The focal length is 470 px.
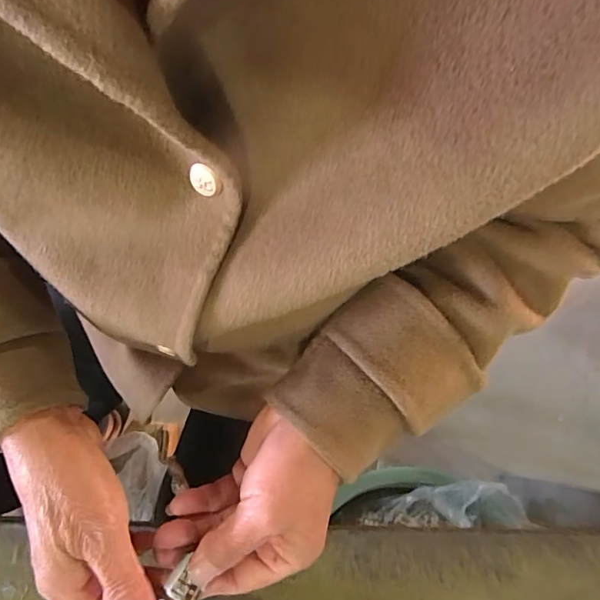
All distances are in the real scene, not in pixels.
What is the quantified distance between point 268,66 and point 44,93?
88 mm

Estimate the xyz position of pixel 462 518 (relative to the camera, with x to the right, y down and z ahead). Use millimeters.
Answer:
(285, 397, 861)

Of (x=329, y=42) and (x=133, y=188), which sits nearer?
(x=329, y=42)

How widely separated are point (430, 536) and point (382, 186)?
0.885ft

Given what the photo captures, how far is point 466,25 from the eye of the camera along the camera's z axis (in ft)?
0.542

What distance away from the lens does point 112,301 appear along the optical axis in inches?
9.27

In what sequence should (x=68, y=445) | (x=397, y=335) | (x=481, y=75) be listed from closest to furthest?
(x=481, y=75), (x=68, y=445), (x=397, y=335)

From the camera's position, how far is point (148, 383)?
37.7 centimetres

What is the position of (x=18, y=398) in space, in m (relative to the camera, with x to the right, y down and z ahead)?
(-0.147, 0.051, 0.221)

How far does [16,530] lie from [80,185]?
268mm

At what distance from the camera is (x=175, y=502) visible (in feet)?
0.837

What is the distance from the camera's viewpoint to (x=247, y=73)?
0.587 ft

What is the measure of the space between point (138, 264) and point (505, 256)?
0.665 ft

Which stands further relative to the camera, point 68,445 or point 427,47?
point 68,445

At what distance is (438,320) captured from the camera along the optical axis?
26.6 cm

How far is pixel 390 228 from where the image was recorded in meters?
0.191

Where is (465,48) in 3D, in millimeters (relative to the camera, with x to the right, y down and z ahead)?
(51, -81, 168)

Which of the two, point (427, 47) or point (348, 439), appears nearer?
point (427, 47)

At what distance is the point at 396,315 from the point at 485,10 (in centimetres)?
14.3

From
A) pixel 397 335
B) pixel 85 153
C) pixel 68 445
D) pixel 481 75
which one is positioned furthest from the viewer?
pixel 397 335

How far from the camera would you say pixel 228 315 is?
0.748 feet

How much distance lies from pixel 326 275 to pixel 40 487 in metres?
0.175

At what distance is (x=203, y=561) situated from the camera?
0.790 feet
